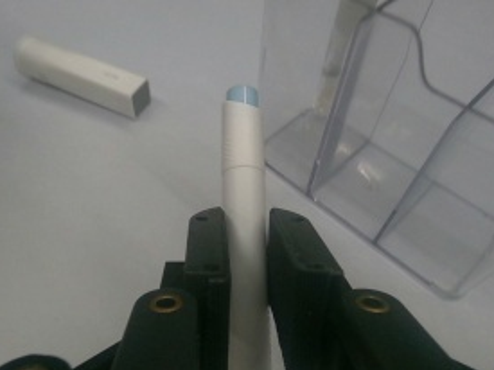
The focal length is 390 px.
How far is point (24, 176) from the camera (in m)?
0.216
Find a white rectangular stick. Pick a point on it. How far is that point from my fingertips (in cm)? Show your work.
Where the fingertips would meet: at (235, 245), depth ≈ 11.2 cm
White rectangular stick: at (83, 74), depth ≈ 23.2 cm
Ahead = object depth - fingertip depth = 23.2 - 11.2 = 12.0 cm
Right of the fingertips ≈ -8.1 cm
Down from the fingertips ≈ -9.3 cm
Total distance = √(ahead² + right² + down²) = √(12.0² + (-8.1)² + (-9.3)²) = 17.2 cm
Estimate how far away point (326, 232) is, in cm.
19.3
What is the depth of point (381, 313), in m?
0.064
